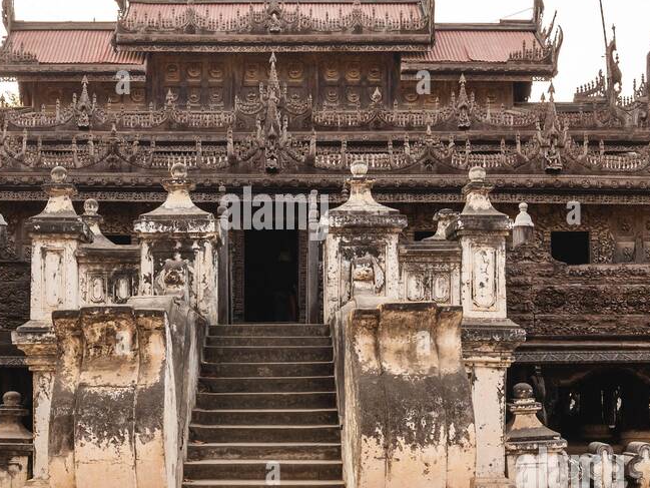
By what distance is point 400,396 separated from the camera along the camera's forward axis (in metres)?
5.87

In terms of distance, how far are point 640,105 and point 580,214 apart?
638 cm

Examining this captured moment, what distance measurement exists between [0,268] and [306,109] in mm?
9767

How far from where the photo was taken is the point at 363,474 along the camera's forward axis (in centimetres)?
580

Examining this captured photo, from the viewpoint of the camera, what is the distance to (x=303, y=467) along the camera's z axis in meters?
6.82

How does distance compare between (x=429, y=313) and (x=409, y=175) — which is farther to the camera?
(x=409, y=175)

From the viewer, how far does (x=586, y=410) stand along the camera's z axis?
616 inches

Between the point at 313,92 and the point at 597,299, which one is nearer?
the point at 597,299

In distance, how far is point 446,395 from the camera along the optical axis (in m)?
5.88

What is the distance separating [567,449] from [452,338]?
6.93 m

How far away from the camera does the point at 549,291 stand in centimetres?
1299

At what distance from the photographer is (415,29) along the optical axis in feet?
80.2

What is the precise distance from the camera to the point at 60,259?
9163mm

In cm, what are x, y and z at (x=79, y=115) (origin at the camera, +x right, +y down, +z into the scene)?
(-584, -305, 2114)

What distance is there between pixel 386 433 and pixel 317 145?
49.9ft

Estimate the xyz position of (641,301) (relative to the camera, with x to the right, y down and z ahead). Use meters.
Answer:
(4.50, 0.82, 13.10)

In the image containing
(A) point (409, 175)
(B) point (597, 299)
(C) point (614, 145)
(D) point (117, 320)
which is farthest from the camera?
(C) point (614, 145)

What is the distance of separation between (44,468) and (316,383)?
3082 millimetres

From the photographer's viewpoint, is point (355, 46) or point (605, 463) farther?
point (355, 46)

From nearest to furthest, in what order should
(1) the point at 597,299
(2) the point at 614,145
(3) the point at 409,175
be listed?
1. (1) the point at 597,299
2. (3) the point at 409,175
3. (2) the point at 614,145

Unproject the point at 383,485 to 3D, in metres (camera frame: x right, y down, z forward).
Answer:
(0.37, 1.55, 5.79)

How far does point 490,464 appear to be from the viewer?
965cm

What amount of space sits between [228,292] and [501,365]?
3839mm
